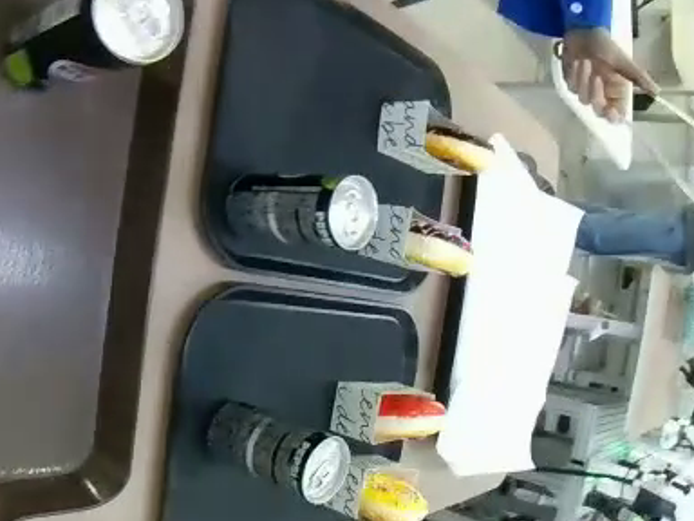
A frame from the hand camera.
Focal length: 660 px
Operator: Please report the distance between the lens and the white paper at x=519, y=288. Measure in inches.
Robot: 32
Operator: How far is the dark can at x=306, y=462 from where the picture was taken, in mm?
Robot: 456
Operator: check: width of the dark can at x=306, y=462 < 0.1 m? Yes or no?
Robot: Yes.
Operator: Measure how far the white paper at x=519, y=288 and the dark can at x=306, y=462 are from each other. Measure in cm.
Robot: 51
